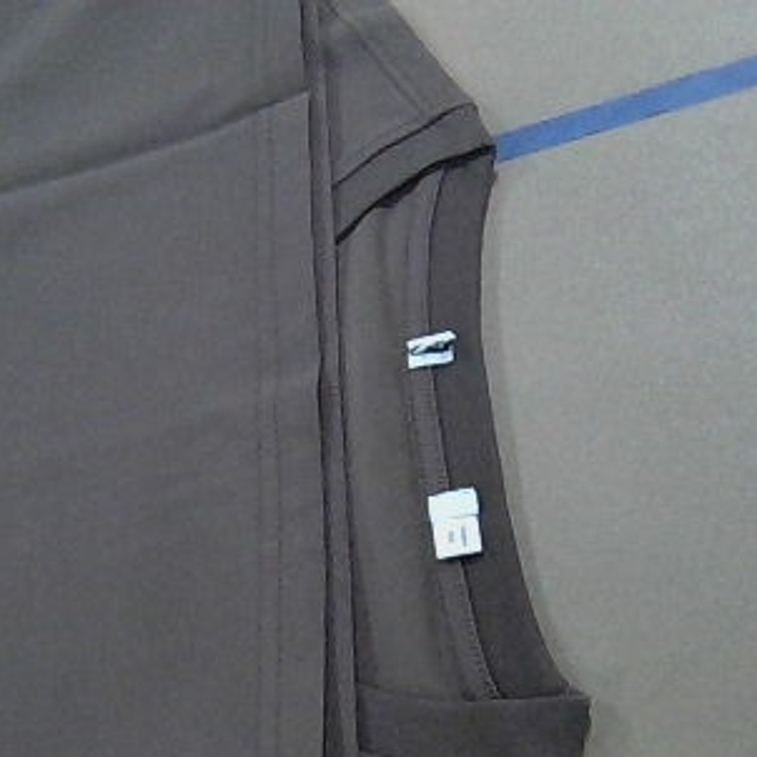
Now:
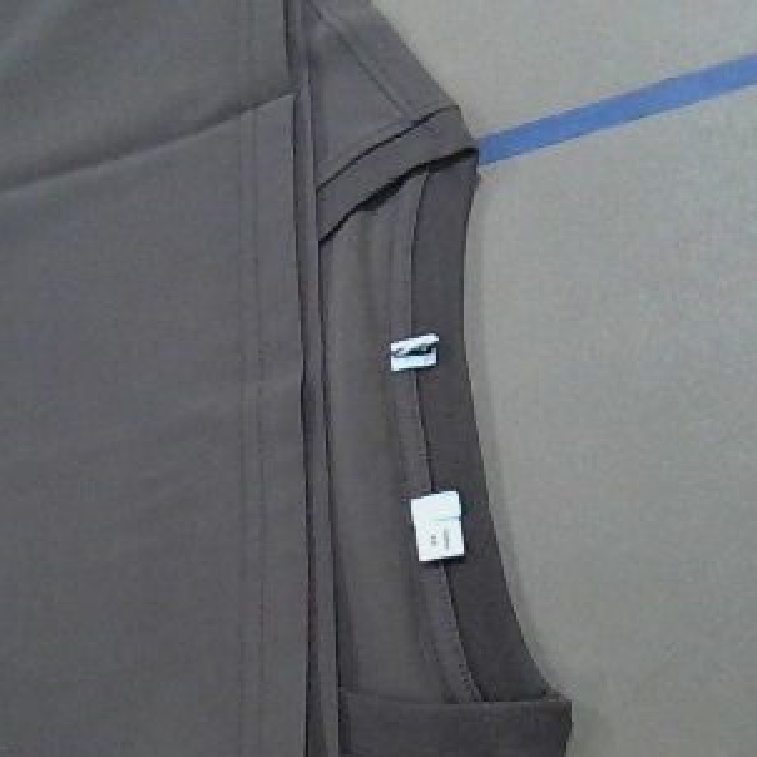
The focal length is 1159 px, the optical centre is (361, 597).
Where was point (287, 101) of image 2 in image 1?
[302, 99]
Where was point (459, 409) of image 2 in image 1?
[476, 406]
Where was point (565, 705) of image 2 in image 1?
[583, 702]
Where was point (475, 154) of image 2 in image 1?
[491, 151]
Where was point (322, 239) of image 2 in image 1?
[338, 236]
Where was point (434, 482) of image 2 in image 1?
[452, 479]
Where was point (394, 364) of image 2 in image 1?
[411, 361]
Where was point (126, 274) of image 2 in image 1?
[142, 272]
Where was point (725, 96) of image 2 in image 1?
[743, 93]
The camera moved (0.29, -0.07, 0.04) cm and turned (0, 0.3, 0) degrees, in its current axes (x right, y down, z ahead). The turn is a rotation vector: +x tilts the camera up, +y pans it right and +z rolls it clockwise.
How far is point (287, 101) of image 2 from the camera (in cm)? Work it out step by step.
Same point in image 1: (302, 99)
Lens distortion: small
Corrected for the turn = (302, 99) rotated by (0, -0.3, 0) degrees = (296, 99)
Shift in x = 296 - 287 = 9 px, too small to triangulate
Depth ≈ 37.5 cm
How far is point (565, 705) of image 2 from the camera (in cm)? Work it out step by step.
Same point in image 1: (583, 702)
Lens distortion: small
Corrected for the turn = (583, 702) rotated by (0, -0.3, 0) degrees = (577, 702)
Shift in x = 577 - 565 = 12 px
Pixels from centre = 577 - 361 = 216 px
Depth = (focal length × move right - pixels from centre × move ahead) / shift = (1159 × 0.29 - 216 × 0.04) / 12 = (336.11 - 8.64) / 12 = 327.47 / 12 = 27.3 cm
